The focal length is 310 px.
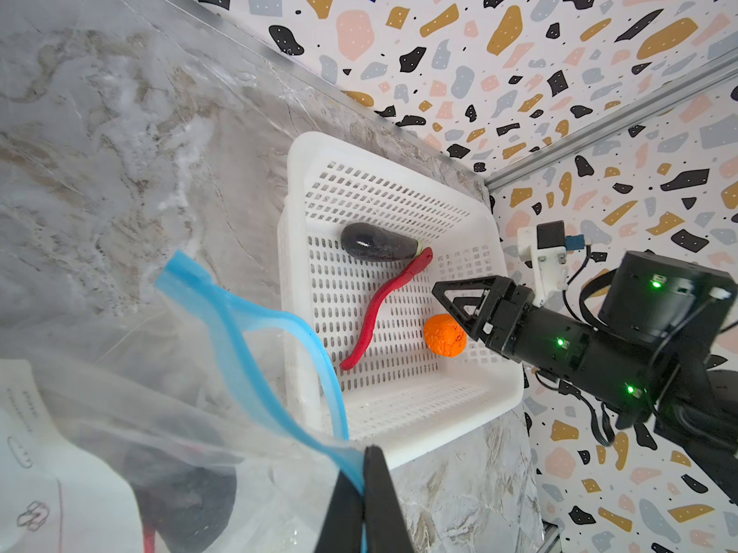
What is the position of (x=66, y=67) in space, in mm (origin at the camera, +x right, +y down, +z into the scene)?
(-238, -154, 246)

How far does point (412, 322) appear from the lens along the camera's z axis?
462 mm

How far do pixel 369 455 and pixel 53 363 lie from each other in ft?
0.795

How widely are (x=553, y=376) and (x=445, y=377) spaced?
17.7cm

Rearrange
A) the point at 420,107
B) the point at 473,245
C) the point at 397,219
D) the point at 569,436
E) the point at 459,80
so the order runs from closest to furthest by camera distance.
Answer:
1. the point at 397,219
2. the point at 473,245
3. the point at 459,80
4. the point at 420,107
5. the point at 569,436

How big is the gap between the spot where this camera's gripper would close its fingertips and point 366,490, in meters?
0.019

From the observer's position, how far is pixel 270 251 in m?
0.330

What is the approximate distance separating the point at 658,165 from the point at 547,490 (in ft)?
2.106

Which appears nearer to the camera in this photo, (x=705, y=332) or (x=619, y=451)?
(x=705, y=332)

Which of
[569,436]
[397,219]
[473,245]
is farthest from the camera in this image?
[569,436]

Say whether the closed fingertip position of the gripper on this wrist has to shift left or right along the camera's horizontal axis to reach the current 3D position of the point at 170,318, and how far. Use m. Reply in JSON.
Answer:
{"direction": "left", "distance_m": 0.162}

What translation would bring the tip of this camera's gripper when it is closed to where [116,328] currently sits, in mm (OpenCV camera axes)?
(-188, -18, 137)

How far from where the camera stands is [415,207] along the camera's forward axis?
1.338 ft

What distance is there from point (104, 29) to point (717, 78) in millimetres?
841

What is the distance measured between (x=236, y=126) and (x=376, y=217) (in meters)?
0.182

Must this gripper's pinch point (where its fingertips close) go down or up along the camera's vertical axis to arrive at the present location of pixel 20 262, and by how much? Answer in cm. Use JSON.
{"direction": "up", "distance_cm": 6.4}

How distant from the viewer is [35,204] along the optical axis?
21.4cm

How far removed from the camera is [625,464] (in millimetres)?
585

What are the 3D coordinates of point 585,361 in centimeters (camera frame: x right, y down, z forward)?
(19.1, 7.1, 27.8)

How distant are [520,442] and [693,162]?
0.558m

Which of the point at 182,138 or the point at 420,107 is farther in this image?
the point at 420,107

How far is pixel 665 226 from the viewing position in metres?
0.583

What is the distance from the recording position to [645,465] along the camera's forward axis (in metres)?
0.566

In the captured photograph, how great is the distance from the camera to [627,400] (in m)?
0.257

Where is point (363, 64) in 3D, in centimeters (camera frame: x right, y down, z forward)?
(-0.9, -28.3, 46.1)

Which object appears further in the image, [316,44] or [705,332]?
[316,44]

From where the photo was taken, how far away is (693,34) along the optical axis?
1.596ft
